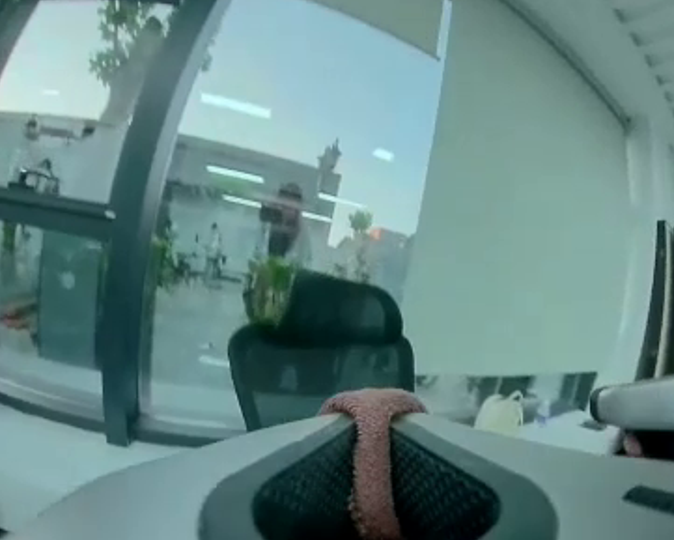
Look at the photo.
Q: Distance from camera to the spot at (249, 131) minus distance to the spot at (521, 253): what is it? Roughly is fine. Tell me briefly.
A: Close to -22 centimetres.
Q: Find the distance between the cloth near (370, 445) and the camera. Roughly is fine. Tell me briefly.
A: Somewhere near 9 centimetres.
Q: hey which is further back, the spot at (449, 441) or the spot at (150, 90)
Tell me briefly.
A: The spot at (150, 90), I'd say.
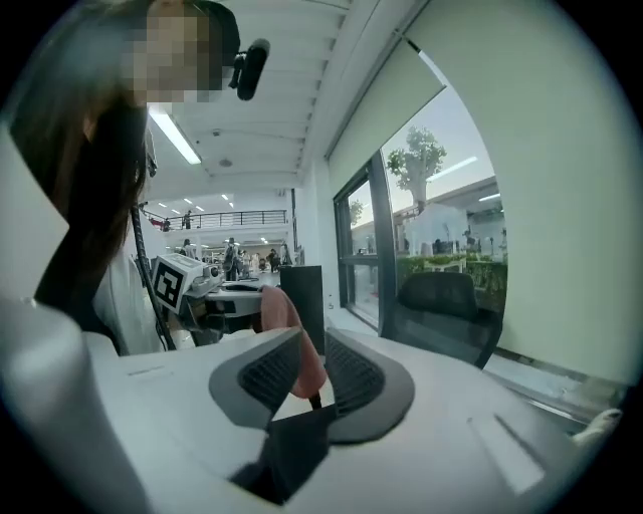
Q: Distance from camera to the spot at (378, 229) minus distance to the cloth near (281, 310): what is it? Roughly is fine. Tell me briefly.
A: Close to 100 centimetres.
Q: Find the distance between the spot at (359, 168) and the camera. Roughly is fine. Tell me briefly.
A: Somewhere near 127 centimetres.
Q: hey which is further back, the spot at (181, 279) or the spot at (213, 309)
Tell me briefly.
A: The spot at (213, 309), I'd say.
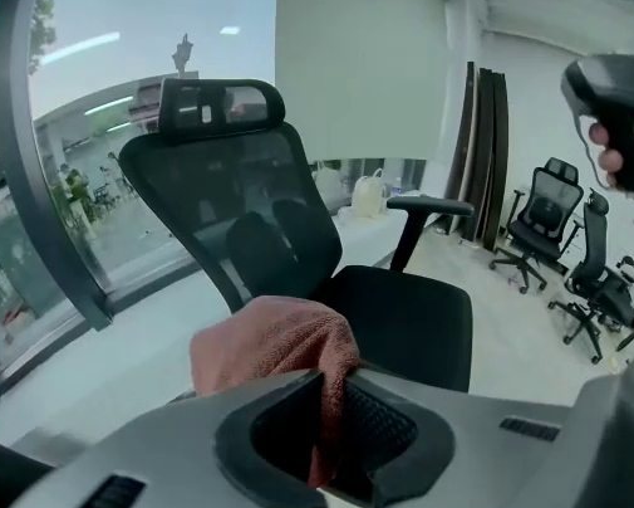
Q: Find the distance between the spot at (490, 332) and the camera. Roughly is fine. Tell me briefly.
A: Somewhere near 86 centimetres.
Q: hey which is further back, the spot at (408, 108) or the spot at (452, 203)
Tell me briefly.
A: The spot at (408, 108), I'd say.
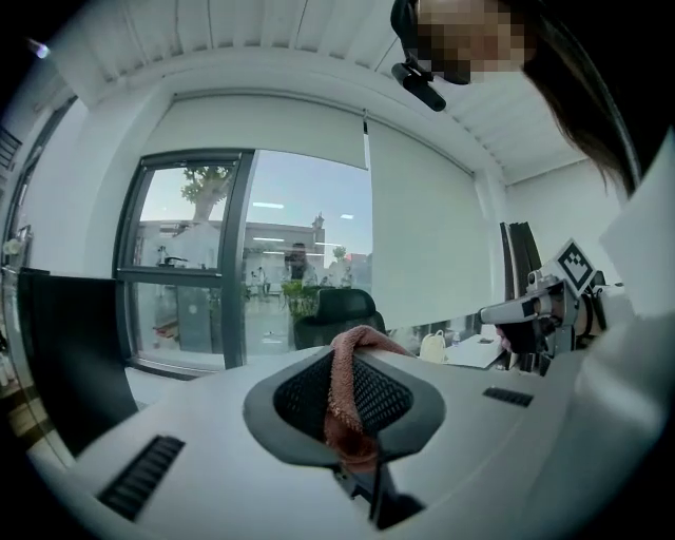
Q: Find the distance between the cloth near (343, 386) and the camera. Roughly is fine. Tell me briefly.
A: Somewhere near 9 centimetres.
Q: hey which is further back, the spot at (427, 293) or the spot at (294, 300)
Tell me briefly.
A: The spot at (427, 293), I'd say.
